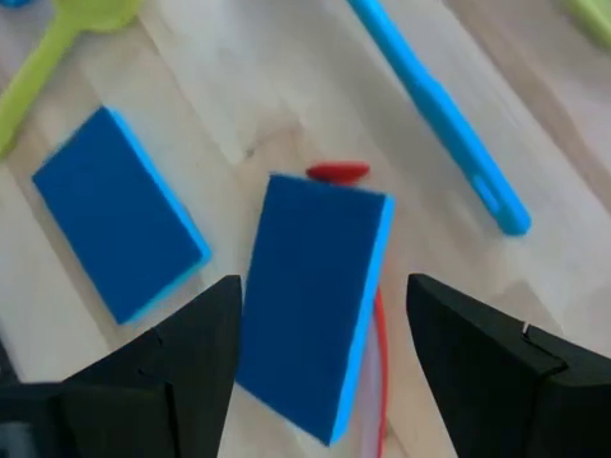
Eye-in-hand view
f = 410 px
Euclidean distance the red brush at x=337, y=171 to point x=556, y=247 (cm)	10.2
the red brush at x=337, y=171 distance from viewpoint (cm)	19.2
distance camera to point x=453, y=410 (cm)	8.6
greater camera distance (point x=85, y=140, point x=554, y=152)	point x=85, y=140
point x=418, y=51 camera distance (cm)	19.9
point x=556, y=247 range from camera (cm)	18.3
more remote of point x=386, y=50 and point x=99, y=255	point x=99, y=255
